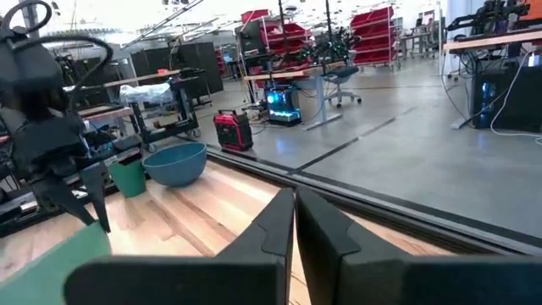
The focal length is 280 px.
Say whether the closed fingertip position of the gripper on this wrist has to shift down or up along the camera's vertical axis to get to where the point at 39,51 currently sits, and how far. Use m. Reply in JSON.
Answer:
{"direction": "up", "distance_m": 0.130}

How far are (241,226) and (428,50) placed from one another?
552.2cm

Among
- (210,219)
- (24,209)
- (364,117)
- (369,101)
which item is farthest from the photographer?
(369,101)

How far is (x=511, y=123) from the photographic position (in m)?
2.342

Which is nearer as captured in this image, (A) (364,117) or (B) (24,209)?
(B) (24,209)

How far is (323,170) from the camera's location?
237.7 centimetres

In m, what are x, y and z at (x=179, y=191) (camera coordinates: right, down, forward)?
(-0.202, 0.087, 0.617)

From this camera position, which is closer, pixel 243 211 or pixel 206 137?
pixel 243 211

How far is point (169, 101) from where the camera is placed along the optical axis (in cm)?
357.5

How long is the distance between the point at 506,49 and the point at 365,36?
2.139 meters

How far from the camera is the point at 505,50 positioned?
7.401 ft

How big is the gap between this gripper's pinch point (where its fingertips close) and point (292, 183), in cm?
41.3

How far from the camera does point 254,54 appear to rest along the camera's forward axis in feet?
12.772

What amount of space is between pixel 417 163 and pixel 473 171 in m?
0.374

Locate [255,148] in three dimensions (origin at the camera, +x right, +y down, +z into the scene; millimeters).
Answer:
(-175, -42, 3232)

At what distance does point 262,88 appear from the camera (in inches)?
175.40

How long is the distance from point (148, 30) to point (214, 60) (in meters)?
1.184

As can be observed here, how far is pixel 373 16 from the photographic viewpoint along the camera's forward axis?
3980 mm

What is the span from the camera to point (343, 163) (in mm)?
2433

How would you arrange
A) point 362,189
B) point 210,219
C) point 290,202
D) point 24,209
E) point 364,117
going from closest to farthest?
1. point 290,202
2. point 210,219
3. point 24,209
4. point 362,189
5. point 364,117

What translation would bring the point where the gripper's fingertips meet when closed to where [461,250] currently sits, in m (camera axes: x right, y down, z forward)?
(0.202, 0.090, 0.194)

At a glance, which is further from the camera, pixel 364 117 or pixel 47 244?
pixel 364 117

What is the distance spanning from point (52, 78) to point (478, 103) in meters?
3.023

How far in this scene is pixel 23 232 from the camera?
0.560m

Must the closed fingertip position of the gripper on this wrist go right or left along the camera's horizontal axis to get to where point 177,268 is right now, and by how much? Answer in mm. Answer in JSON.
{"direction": "left", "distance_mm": 22}

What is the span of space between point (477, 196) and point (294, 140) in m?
1.932

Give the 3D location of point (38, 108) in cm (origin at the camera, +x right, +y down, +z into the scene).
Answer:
(-26.6, -5.0, 31.3)
